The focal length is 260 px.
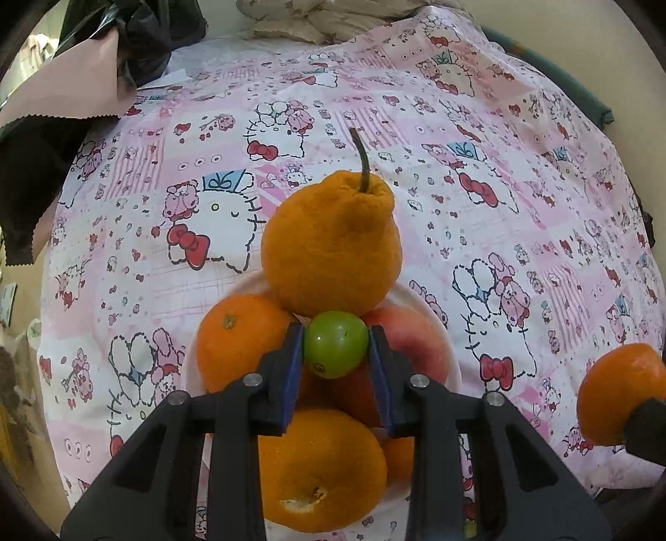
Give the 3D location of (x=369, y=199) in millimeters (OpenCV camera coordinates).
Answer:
(16, -30, 112)

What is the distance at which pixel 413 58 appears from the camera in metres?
0.450

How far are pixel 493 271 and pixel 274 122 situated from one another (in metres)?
0.337

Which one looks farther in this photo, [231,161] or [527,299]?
[231,161]

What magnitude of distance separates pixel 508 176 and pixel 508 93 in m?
0.293

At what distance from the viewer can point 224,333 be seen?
4.55 inches

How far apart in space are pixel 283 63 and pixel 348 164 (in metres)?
0.431

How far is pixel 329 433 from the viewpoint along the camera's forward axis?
10.3 cm

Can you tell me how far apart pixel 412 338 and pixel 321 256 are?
0.216ft

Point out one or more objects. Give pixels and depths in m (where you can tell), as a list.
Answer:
- crumpled blanket (333, 21)
- small green fruit (335, 349): 0.107 m
- red apple (410, 345): 0.129 m
- white plate (451, 354)
- stem (364, 166): 0.109 m

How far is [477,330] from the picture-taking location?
8.02 inches

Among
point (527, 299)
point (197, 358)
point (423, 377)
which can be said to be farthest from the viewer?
point (527, 299)

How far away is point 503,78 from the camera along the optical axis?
0.364 meters

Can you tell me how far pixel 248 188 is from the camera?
0.254 metres

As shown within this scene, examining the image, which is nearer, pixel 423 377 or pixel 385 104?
pixel 423 377

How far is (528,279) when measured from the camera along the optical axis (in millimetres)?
225

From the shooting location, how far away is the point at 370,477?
0.094 meters

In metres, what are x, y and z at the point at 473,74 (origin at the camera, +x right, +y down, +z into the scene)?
(0.319, -0.442, 0.401)
